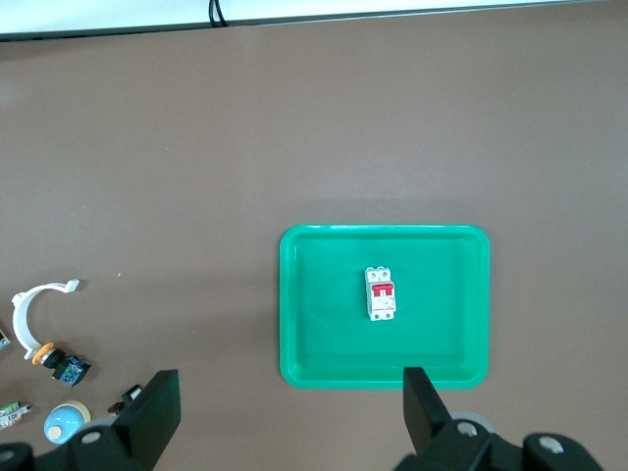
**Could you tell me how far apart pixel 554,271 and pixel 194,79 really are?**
Around 0.673 m

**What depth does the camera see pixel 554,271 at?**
Around 0.621 m

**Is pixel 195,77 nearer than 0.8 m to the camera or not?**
Yes

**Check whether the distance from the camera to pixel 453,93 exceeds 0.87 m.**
No

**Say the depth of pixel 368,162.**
Around 0.622 m

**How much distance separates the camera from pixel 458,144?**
Around 0.619 m

